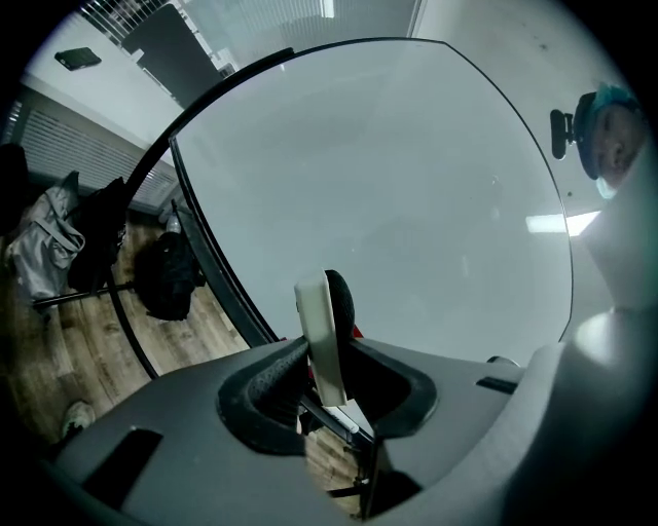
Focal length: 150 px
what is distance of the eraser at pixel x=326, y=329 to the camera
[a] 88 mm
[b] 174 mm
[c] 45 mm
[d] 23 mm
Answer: [a] 88 mm
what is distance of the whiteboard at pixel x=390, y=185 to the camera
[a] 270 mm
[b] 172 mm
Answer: [b] 172 mm
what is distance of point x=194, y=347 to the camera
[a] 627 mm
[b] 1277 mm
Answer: [a] 627 mm
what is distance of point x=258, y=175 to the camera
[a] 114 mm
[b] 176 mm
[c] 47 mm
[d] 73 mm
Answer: [b] 176 mm
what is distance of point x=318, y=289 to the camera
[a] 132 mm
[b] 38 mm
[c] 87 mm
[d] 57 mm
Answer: [c] 87 mm
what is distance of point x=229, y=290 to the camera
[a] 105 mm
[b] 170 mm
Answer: [b] 170 mm
